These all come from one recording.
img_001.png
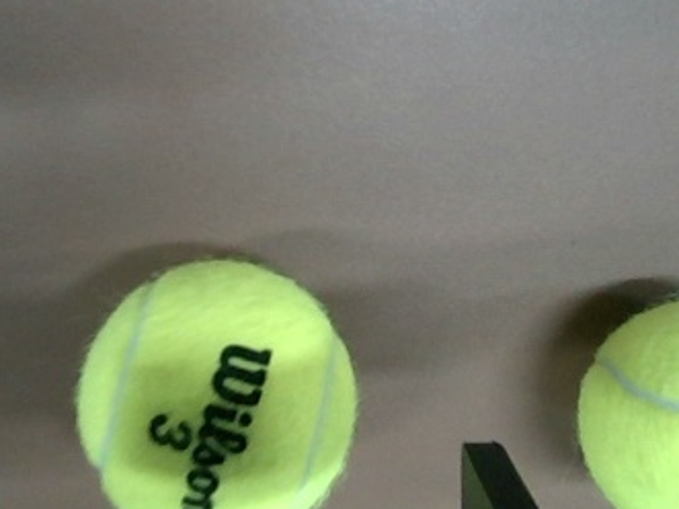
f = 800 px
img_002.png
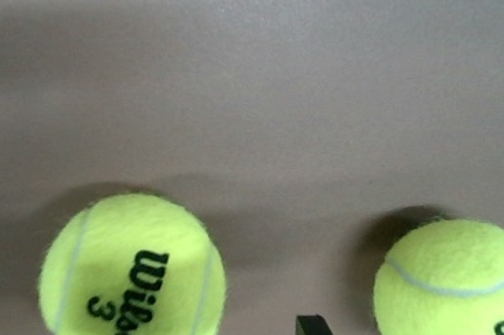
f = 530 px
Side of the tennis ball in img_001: left.
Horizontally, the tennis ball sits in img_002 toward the left.
